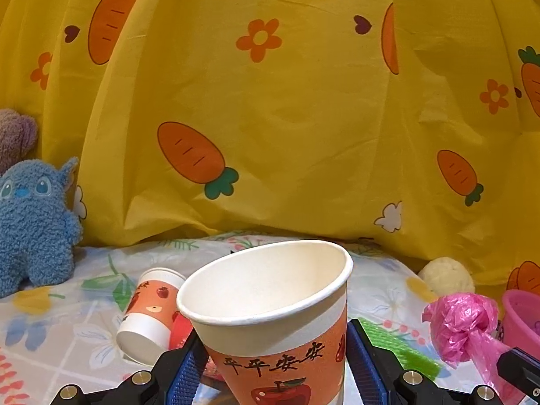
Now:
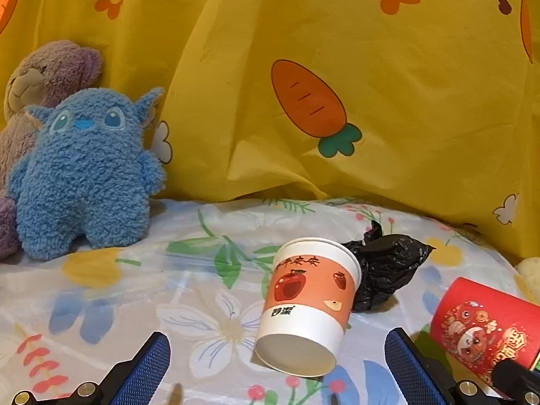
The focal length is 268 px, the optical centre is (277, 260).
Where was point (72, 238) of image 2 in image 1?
[20, 280]
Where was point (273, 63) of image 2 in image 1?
[158, 126]
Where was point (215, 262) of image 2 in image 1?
[113, 293]
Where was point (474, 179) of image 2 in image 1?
[345, 197]
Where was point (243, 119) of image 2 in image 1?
[135, 179]
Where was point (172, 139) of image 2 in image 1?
[85, 199]
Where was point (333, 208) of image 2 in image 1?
[216, 242]
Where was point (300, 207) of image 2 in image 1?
[187, 245]
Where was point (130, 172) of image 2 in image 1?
[56, 228]
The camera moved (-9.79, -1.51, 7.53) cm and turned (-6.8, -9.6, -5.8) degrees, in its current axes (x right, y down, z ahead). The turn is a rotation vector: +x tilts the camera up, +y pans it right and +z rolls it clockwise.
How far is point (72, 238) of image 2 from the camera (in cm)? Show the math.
In image 1: (20, 280)
Lens distortion: too large to triangulate
Depth: about 22.9 cm
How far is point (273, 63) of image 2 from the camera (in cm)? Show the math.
In image 1: (158, 126)
Lens distortion: too large to triangulate
Depth: about 27.2 cm
